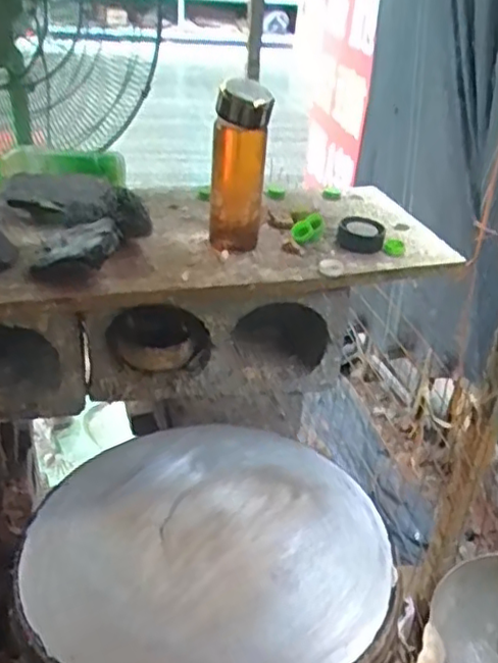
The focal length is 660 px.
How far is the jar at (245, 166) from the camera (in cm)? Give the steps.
Edges: (247, 78), (228, 251)
True span ≈ 23.0 cm
Span in the image = √((247 - 228)² + (251 - 78)²) = 174 px
Depth = focal length · true span / span in the image = 660 · 23.0 / 174 = 87.2 cm
